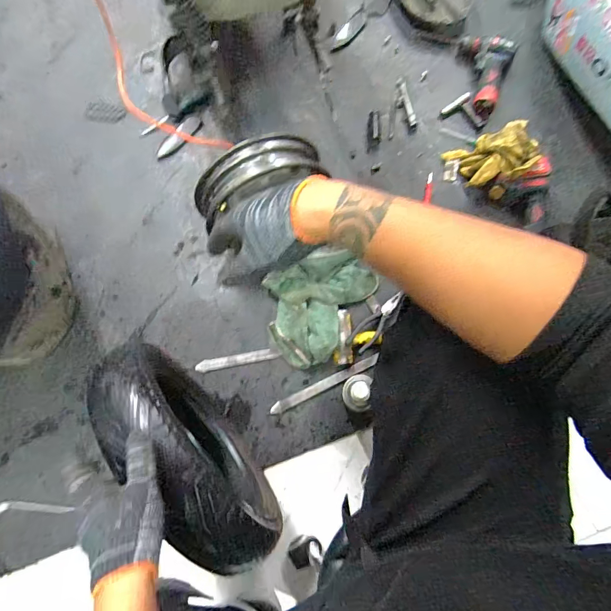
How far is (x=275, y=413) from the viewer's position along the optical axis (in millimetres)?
800

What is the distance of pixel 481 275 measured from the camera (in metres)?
0.285

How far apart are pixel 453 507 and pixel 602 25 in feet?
3.030

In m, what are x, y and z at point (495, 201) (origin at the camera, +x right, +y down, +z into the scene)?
(0.407, -0.223, 0.833)

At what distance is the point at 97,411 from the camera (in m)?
0.476

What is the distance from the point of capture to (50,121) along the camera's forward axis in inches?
38.33

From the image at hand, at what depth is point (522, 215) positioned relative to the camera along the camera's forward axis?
0.812 m

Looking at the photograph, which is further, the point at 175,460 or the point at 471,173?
the point at 471,173

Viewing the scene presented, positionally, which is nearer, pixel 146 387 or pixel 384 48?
pixel 146 387

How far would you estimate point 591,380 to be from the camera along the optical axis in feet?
0.795

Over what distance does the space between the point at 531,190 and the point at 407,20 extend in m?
0.556

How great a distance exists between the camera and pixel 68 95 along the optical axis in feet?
3.246

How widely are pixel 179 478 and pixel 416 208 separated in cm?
37.6

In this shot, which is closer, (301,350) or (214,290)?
(301,350)

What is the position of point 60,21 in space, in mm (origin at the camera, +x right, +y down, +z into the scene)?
(-669, -774, 1058)

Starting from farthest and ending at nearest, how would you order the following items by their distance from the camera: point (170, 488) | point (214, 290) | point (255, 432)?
point (214, 290) → point (255, 432) → point (170, 488)

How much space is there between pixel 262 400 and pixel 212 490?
1.177 ft

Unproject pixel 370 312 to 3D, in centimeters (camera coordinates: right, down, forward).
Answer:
(13.7, 1.4, 82.1)

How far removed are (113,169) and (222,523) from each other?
864 millimetres

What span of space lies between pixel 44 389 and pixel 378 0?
1.225 meters

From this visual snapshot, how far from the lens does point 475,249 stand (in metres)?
0.284

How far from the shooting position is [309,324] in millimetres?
786

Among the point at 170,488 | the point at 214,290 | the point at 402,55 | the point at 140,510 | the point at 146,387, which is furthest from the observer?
the point at 402,55
